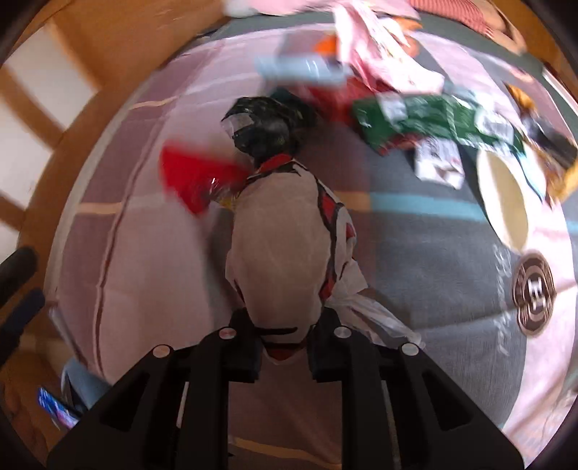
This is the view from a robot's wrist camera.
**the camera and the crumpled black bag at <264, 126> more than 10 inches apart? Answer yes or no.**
no

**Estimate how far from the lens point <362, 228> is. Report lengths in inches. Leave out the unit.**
5.7

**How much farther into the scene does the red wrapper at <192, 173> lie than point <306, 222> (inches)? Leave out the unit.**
1.4

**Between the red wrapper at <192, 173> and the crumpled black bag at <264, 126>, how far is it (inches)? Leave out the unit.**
2.2

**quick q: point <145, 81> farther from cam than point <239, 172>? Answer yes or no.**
yes

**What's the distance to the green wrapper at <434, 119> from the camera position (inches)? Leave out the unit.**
4.0

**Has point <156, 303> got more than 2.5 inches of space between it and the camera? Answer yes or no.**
yes

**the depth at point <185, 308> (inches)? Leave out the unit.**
5.8

